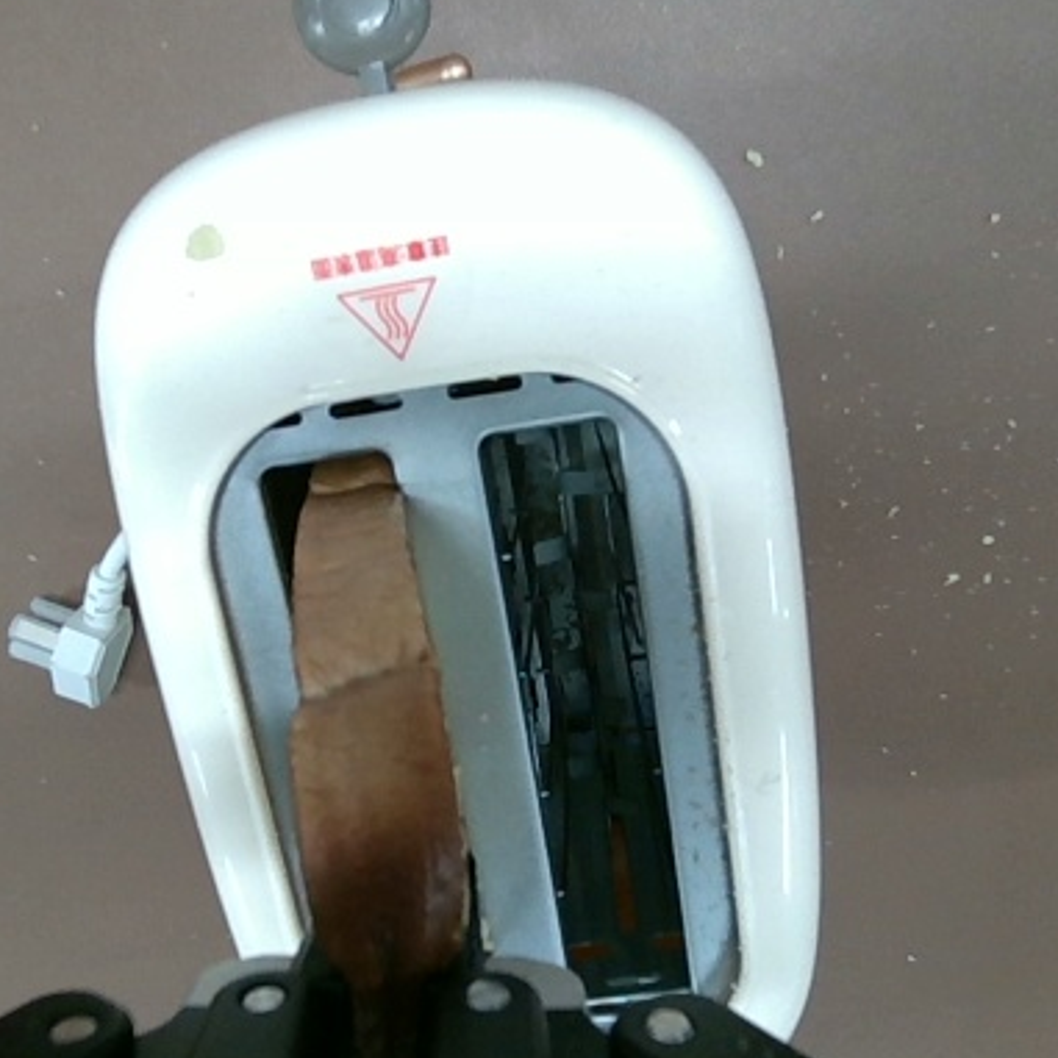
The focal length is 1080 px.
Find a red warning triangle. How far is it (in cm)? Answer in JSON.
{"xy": [390, 312], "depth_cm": 18.7}
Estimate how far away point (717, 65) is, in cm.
32.3
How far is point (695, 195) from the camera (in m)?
0.18
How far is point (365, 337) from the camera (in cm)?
18.9
